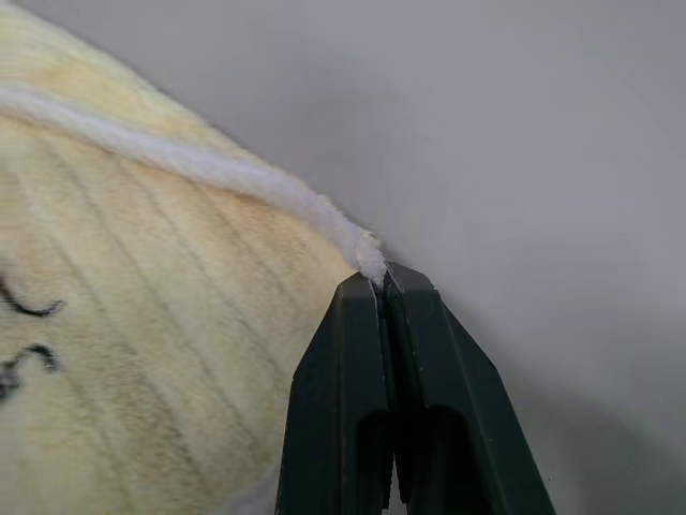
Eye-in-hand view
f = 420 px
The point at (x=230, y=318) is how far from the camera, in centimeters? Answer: About 10.1 centimetres.
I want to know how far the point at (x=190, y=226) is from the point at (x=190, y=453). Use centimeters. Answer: About 5.5 centimetres.
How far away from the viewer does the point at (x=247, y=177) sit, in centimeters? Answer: About 11.4 centimetres.
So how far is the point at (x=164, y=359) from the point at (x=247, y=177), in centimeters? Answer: About 5.1 centimetres.
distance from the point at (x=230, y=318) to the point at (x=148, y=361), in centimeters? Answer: About 2.1 centimetres.
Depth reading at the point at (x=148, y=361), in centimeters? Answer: About 9.6 centimetres.
